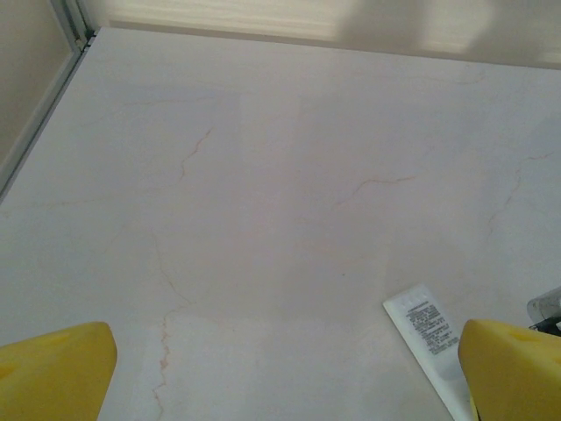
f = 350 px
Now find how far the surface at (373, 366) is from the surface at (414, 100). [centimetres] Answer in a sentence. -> The distance is about 38.9 cm.
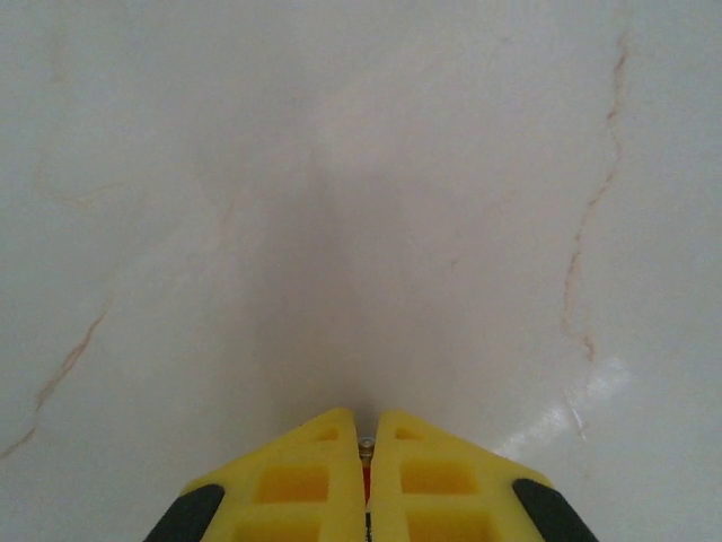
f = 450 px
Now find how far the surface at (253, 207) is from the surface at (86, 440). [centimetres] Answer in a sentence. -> The distance is about 6.2 cm.
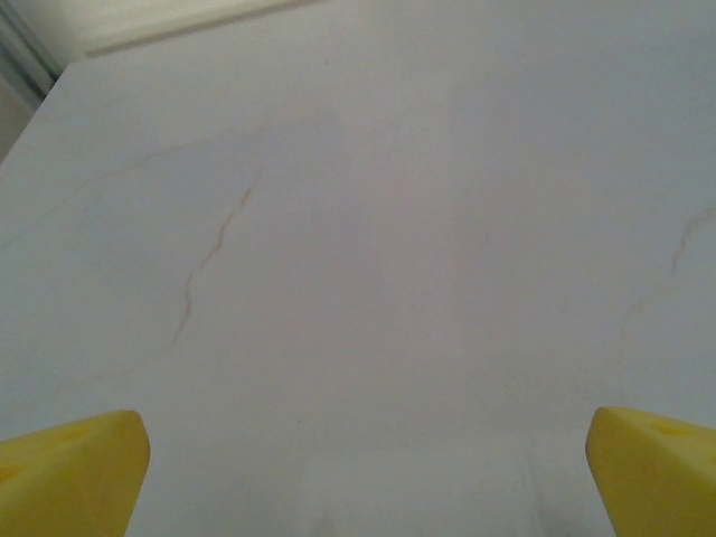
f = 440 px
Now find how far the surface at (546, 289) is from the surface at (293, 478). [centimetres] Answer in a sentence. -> The distance is about 11.7 cm.
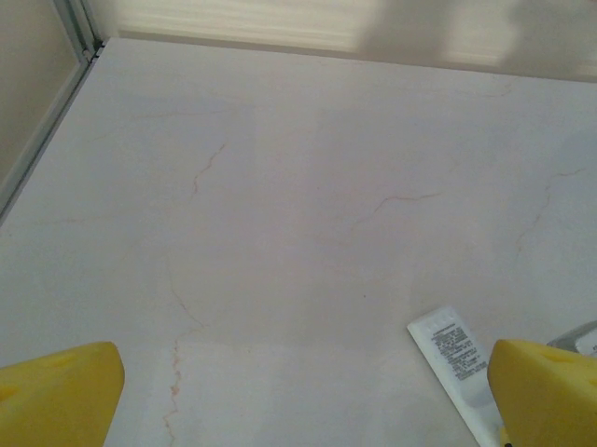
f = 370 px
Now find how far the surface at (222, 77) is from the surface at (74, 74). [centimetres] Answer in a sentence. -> The distance is about 22.9 cm.
